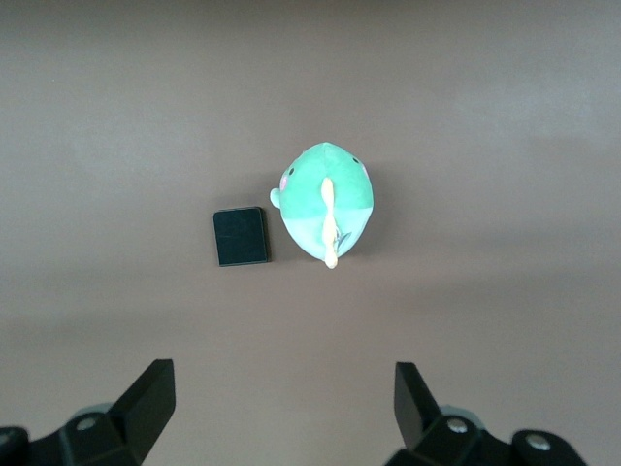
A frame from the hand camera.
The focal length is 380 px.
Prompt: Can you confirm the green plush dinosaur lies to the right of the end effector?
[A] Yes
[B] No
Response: A

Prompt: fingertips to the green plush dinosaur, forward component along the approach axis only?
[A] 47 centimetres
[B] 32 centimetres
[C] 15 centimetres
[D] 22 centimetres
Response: D

